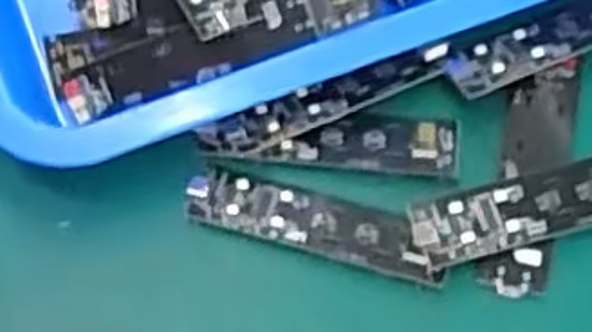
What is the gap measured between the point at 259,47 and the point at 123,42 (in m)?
0.05

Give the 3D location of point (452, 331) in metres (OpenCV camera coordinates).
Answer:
(0.052, 0.055, 0.369)

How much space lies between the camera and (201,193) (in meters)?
0.38

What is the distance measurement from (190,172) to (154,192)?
15 millimetres

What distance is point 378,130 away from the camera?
1.284 feet

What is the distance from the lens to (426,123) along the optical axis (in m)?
0.39

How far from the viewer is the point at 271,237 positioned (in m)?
0.38

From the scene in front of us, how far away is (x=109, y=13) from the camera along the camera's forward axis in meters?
0.39

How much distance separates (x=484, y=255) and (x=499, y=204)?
19 mm

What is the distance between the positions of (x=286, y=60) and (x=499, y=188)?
84 mm

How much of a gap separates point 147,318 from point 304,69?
0.332 feet

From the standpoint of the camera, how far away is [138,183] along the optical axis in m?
0.39

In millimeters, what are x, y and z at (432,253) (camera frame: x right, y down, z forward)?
(45, 29, 366)

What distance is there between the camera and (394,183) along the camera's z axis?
1.261 feet

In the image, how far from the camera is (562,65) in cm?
39.7

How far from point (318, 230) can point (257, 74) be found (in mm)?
57

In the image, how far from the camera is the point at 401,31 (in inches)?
14.86

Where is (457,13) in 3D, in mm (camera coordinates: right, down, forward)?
(55, -52, 380)
